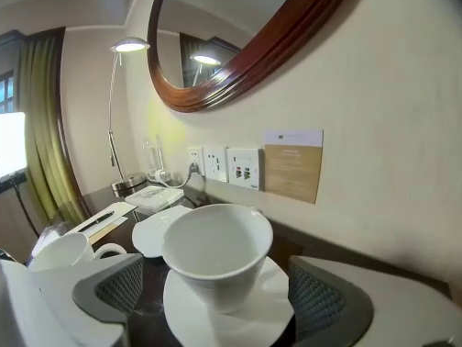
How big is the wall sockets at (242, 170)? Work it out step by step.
Physical size: about 8.3 cm
Edge pixels: (242, 186), (244, 148)
Size in the image = sqrt((244 - 242)^2 + (186 - 148)^2) = 38 px
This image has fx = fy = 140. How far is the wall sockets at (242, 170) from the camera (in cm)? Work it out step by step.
Depth = focal length * physical size / size in the image = 140 * 8.3 / 38 = 30.6 cm
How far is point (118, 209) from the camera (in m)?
0.374
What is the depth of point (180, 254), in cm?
10.8
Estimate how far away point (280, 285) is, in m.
0.129
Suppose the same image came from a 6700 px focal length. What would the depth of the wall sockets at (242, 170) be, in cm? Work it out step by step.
Depth = focal length * physical size / size in the image = 6700 * 8.3 / 38 = 1463.4 cm
